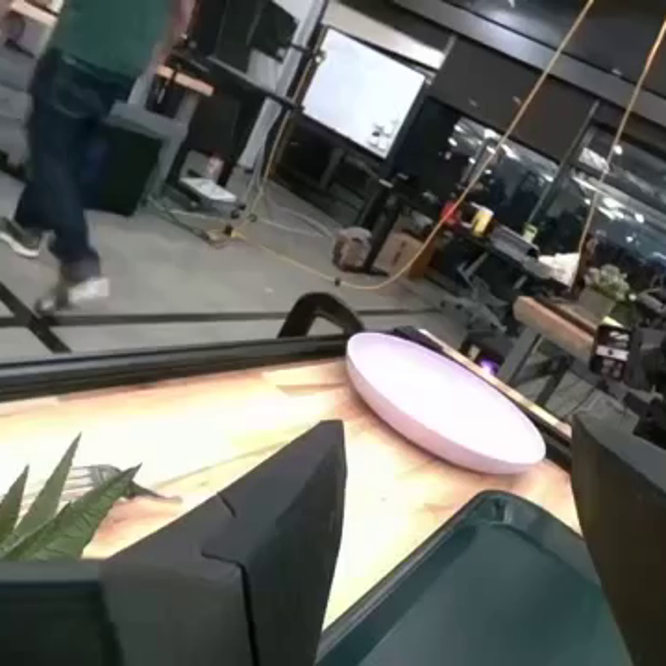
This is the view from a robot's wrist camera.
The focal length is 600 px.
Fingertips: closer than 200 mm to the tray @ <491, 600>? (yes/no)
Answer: No
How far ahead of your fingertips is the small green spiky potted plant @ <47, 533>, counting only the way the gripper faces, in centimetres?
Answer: 3.9 cm.
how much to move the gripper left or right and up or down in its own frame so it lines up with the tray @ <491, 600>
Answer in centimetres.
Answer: 5.4 cm to the right / 26.2 cm down.
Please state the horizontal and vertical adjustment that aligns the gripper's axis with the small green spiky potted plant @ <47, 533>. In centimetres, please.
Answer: 10.7 cm to the left / 5.1 cm down.
